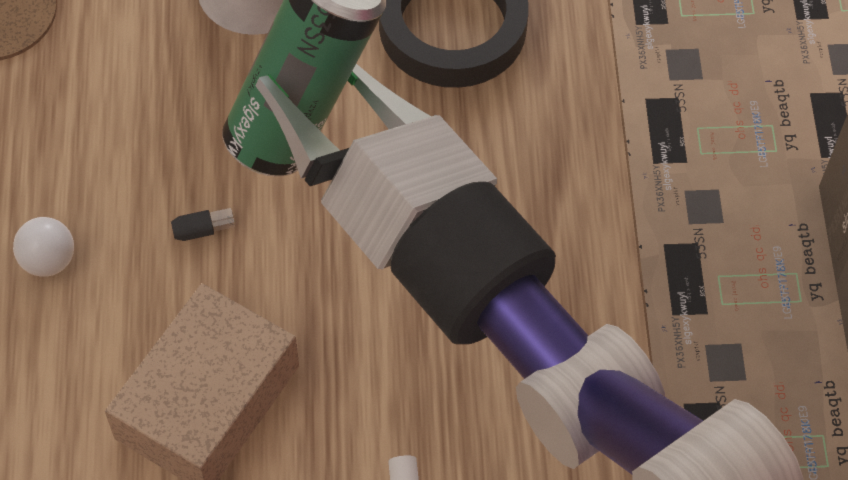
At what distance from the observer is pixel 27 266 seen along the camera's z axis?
1206 mm

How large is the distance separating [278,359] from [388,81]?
255 mm

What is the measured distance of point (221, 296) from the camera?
1172mm

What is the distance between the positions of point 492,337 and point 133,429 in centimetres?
27.0

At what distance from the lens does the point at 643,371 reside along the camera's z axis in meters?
0.952

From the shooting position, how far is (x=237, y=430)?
114.6cm

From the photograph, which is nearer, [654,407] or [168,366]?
[654,407]

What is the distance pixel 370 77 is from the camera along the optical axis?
42.33 inches

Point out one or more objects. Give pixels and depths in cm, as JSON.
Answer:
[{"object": "box", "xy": [203, 387], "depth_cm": 114.2}, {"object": "ball", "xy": [43, 246], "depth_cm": 119.9}]

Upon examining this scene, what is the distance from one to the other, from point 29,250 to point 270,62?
0.855ft

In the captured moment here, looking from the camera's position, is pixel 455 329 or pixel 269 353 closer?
pixel 455 329

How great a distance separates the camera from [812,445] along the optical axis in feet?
6.258

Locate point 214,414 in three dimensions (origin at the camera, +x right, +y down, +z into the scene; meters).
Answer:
(-0.130, 0.108, 1.133)

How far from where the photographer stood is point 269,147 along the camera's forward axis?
1.066 metres

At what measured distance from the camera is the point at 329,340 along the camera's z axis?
3.971 feet

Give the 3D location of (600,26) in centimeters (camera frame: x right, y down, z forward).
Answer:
(12.9, -15.6, 133.5)

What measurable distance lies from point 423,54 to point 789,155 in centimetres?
89.0

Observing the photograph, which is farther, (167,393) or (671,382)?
(671,382)
